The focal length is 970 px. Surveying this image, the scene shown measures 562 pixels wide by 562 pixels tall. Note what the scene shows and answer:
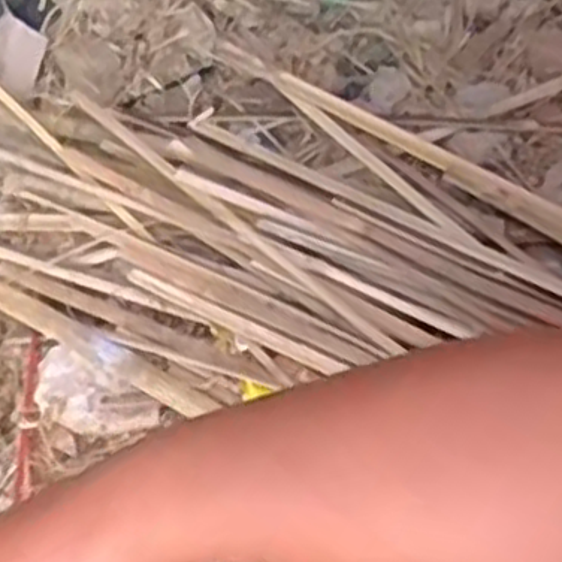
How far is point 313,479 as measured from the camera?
0.363 meters

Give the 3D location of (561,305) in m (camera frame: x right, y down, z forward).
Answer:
(0.252, 0.022, 0.877)

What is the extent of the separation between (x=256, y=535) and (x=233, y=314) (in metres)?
0.550

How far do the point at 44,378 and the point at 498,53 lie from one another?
643 mm

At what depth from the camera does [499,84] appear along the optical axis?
1098 mm

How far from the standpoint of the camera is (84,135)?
1.056 m

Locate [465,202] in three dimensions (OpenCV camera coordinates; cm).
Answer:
(18.5, -7.9, 97.4)

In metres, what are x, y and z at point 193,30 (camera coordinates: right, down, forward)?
(-0.107, -0.305, 1.168)

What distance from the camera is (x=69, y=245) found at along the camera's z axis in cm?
99.4

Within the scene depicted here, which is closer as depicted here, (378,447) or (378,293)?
(378,447)

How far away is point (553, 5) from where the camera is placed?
115.9 centimetres

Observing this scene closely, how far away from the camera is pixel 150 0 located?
1185mm

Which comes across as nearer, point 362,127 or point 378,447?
point 378,447

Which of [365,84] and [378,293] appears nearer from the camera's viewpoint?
[378,293]

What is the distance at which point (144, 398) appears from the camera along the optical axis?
0.889m

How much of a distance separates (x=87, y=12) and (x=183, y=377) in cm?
54.0

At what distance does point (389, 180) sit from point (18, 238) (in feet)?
1.256

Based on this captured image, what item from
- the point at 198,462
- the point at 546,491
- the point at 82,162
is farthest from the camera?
the point at 82,162

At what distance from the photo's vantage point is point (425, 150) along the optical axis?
100.4 cm

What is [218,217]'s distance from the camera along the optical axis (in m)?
0.949

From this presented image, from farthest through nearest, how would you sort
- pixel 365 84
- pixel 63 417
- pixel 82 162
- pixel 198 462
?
pixel 365 84
pixel 82 162
pixel 63 417
pixel 198 462

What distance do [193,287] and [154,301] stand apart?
0.138 ft

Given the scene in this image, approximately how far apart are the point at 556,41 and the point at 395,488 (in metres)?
0.896
